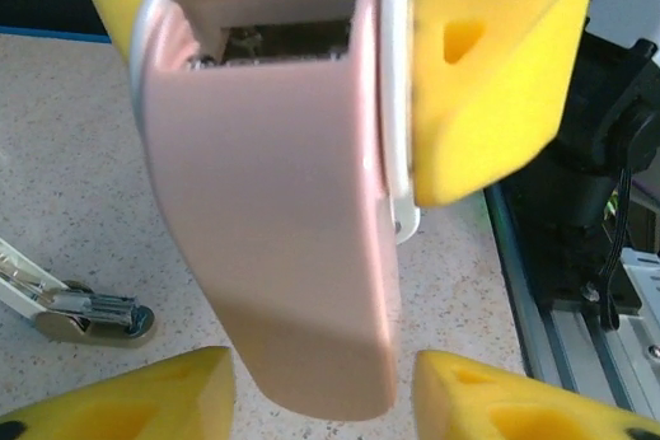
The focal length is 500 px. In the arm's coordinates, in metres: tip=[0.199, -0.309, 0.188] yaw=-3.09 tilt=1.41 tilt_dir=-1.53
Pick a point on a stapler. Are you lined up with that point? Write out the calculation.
Stapler: at (279, 210)
Going straight down, the gripper lands at: (322, 377)
Gap right in the picture ≈ -0.008 m
Gap up in the picture ≈ -0.010 m (as if seen from straight overhead; perspective puts the point's pixel above the landing spot)
Picture right, in the arm's axes = (cos(yaw), sin(yaw)) = (cos(-3.09), sin(-3.09)) = (-0.999, -0.052)
Picture up, in the arm's axes = (-sin(yaw), cos(yaw)) = (0.052, -0.999)
Move = gap right × picture right + gap up × picture up = -0.008 × (-0.999, -0.052) + (-0.010) × (0.052, -0.999) = (0.007, 0.010) m
Goal = tip + move = (0.199, -0.309) + (0.007, 0.010) = (0.206, -0.299) m
Distance to move = √(0.007² + 0.010²) = 0.012 m
Lined up (within 0.02 m)? 0.012 < 0.02, so yes
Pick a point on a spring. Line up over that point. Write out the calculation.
Spring: at (55, 298)
Going straight down, the gripper lands at: (322, 377)
Gap right in the picture ≈ -0.153 m
Gap up in the picture ≈ 0.141 m
Picture right, in the arm's axes = (cos(yaw), sin(yaw)) = (cos(-3.09), sin(-3.09)) = (-0.999, -0.052)
Picture up, in the arm's axes = (-sin(yaw), cos(yaw)) = (0.052, -0.999)
Move = gap right × picture right + gap up × picture up = -0.153 × (-0.999, -0.052) + 0.141 × (0.052, -0.999) = (0.160, -0.133) m
Goal = tip + move = (0.199, -0.309) + (0.160, -0.133) = (0.359, -0.442) m
Distance to move = √(0.160² + (-0.133)²) = 0.208 m
Lined up before the move (within 0.02 m)? 0.208 ≥ 0.02, so no
